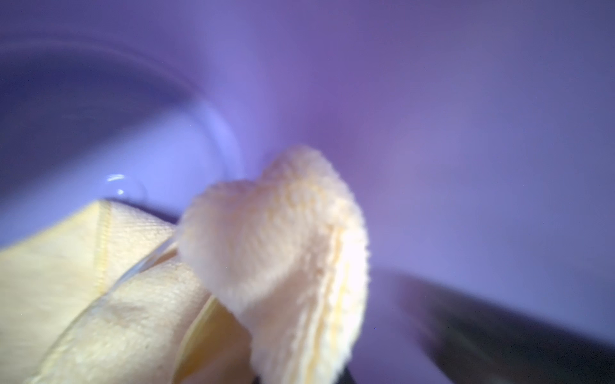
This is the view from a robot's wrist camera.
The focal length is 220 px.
Q: What depth would a depth sensor at the camera report for pixel (98, 254)? Tell me briefly.
A: The camera is 10.2 cm from pixel (98, 254).
Q: From where this photo was taken, how far away is pixel (153, 311)? Tell me briefly.
A: Looks like 9.2 cm.
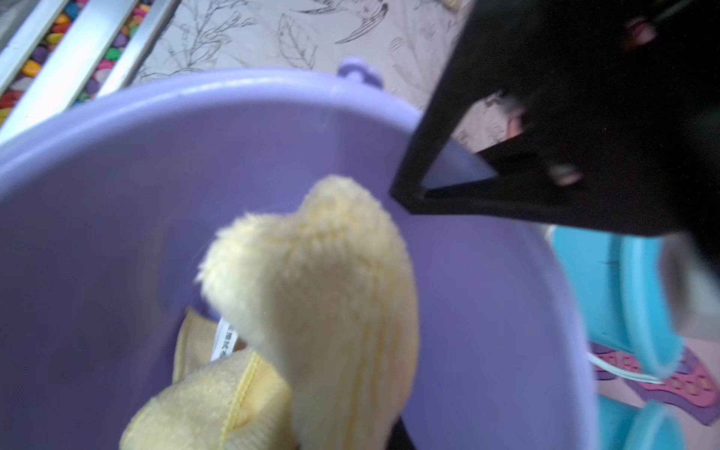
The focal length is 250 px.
Q: What depth would a depth sensor at the camera report for pixel (139, 101)? Tell me briefly.
A: The camera is 7.3 cm from pixel (139, 101).
Q: From where this photo was taken, how far away is pixel (643, 336)? Tell me briefly.
A: Looks like 24.5 cm.
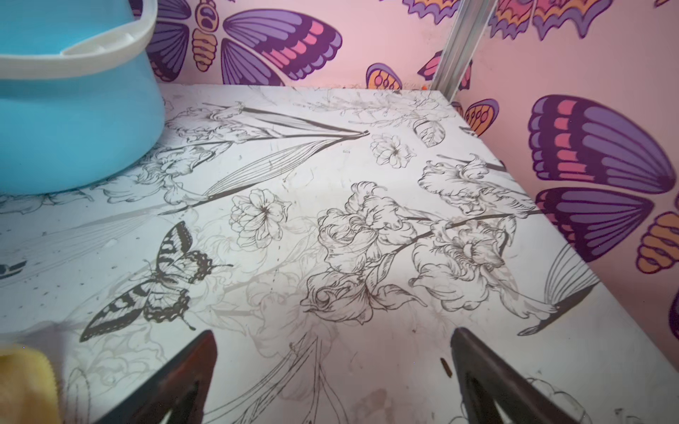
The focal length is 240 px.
Q: What depth would a depth sensor at the camera report for pixel (555, 254)? Tell me briefly.
A: The camera is 22.4 cm from pixel (555, 254).
Q: From where this photo was taken, how far away is pixel (121, 325)? Tell me briefly.
A: Looks like 15.4 cm.
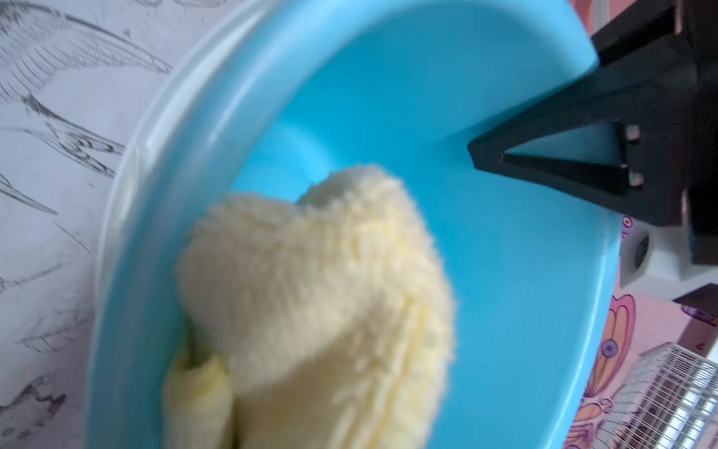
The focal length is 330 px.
Q: What depth would a depth sensor at the camera report for pixel (3, 353)? Tell me briefly.
A: The camera is 19.5 cm from pixel (3, 353).
Q: From where this photo was taken, how far away is pixel (4, 352)? Tell me briefly.
A: Looks like 19.6 cm.
